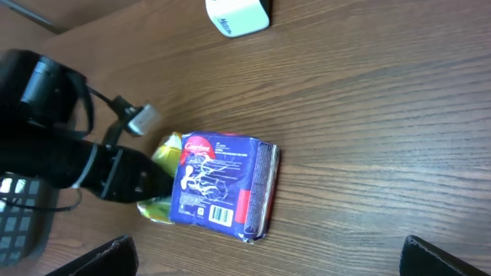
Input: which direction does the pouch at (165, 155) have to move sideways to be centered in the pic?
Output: right
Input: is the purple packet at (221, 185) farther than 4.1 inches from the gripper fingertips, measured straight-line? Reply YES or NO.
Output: YES
